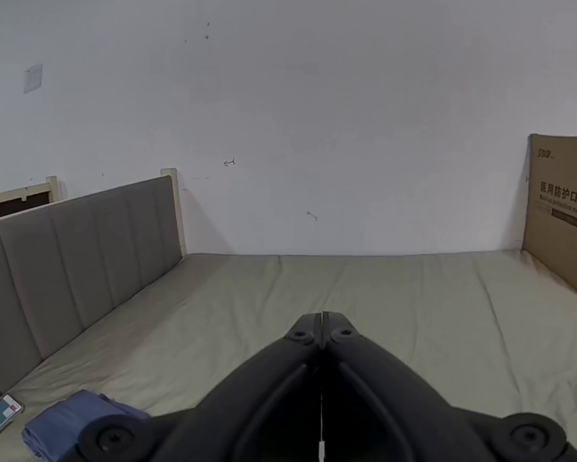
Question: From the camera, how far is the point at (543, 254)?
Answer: approx. 0.894 meters

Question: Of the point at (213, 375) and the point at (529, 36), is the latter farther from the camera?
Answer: yes

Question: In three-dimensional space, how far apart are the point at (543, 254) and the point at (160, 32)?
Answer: approx. 1.880 meters

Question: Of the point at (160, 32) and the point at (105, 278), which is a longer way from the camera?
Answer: the point at (160, 32)

